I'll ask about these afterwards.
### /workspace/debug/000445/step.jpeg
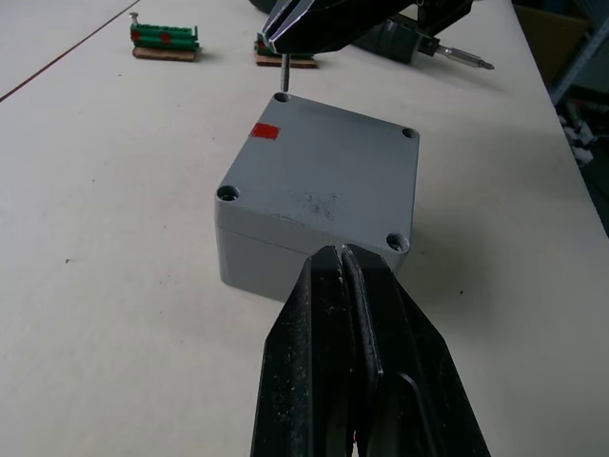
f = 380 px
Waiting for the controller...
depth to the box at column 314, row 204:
0.14 m
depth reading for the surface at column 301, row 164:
0.15 m
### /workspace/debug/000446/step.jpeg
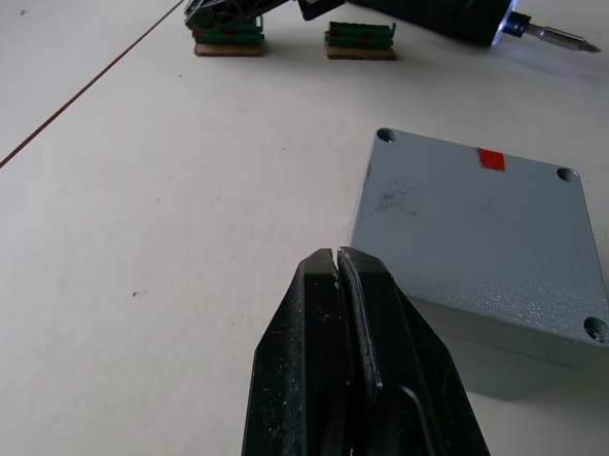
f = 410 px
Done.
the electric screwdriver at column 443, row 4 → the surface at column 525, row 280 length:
0.25 m
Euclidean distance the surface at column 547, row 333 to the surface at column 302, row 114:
0.18 m
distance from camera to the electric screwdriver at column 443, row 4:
0.30 m
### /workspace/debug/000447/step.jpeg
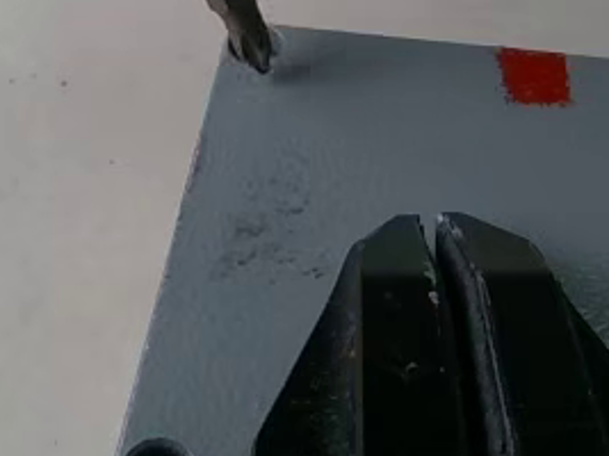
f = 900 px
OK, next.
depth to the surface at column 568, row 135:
0.12 m
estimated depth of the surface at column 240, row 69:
0.12 m
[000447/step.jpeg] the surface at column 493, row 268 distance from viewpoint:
0.09 m
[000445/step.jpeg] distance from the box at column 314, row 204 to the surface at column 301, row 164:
0.02 m
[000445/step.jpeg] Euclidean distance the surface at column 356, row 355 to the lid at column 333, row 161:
0.10 m
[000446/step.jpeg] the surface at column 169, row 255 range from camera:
0.18 m
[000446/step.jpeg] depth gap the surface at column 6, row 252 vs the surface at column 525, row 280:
0.06 m
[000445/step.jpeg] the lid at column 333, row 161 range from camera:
0.15 m
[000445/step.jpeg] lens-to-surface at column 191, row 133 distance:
0.23 m
